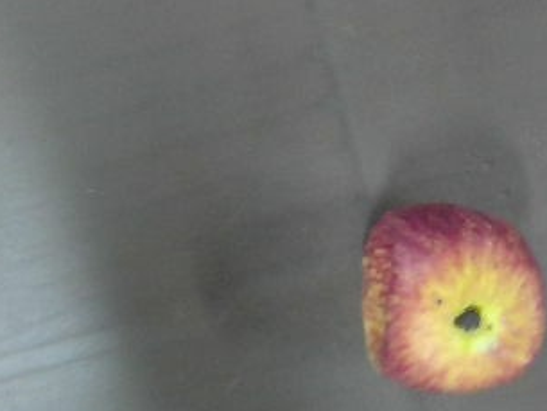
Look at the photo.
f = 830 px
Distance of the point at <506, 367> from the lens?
Approximately 31.8 cm
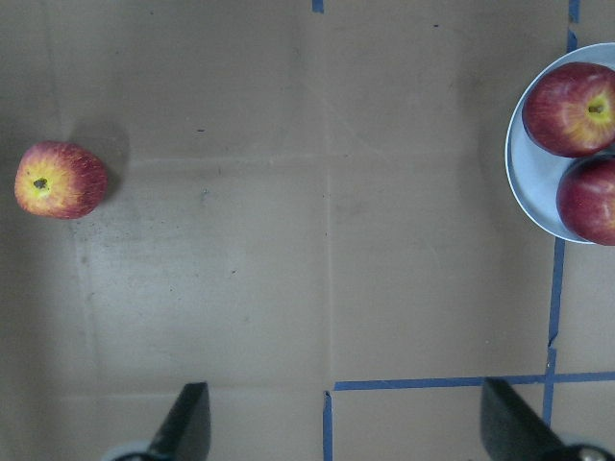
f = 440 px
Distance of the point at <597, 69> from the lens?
Approximately 35.8 cm
